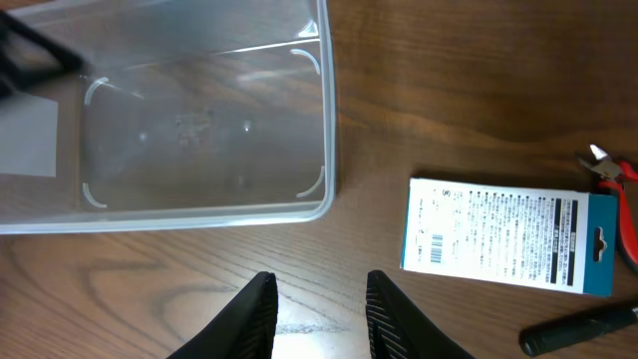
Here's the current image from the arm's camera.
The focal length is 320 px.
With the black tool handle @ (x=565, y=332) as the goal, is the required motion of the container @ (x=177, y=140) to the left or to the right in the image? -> right
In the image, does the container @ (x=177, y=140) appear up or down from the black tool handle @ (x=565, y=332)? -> up
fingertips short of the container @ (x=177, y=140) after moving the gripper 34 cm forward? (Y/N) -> N
